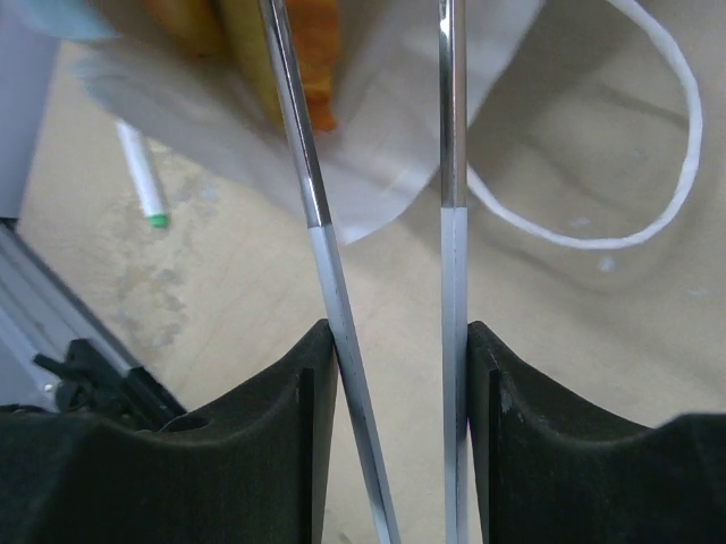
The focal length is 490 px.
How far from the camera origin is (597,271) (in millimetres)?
206

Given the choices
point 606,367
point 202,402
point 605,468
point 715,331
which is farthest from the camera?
point 202,402

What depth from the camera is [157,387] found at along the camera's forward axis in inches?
15.20

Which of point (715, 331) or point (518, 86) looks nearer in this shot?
point (715, 331)

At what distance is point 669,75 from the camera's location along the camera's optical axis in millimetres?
188

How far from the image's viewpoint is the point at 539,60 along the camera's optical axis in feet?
0.714

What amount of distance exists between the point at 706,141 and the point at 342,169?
0.168 metres

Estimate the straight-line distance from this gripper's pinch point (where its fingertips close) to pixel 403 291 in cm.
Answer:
11.3

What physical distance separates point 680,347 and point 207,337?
0.288 m

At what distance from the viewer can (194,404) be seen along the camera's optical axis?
0.362 m

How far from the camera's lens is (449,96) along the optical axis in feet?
0.406

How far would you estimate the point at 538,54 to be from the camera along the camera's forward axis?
8.59 inches

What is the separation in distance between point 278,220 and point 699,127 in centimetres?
22.7

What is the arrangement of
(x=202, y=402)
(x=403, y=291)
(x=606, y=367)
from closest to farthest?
(x=606, y=367)
(x=403, y=291)
(x=202, y=402)

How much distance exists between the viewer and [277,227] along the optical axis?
0.311m

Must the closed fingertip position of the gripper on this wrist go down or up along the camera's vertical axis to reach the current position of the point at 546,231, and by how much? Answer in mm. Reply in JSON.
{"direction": "up", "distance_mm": 36}

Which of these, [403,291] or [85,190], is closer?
[403,291]

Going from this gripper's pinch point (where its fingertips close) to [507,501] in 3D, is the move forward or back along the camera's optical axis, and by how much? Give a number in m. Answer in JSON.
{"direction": "back", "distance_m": 0.074}

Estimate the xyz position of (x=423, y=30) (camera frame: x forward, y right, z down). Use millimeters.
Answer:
(236, 30, -117)

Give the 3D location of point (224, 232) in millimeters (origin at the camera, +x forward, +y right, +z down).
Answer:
(339, -92, -26)

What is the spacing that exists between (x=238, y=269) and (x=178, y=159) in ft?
0.325

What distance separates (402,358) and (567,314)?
0.091 m

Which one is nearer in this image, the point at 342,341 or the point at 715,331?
the point at 342,341

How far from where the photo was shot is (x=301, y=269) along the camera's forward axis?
0.301 m

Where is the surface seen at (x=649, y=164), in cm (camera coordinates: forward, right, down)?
(19.3, 11.9, -4.5)

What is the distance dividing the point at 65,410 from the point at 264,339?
22.5cm

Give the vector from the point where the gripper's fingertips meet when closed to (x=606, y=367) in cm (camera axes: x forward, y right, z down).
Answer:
(5.6, 9.4, 2.4)
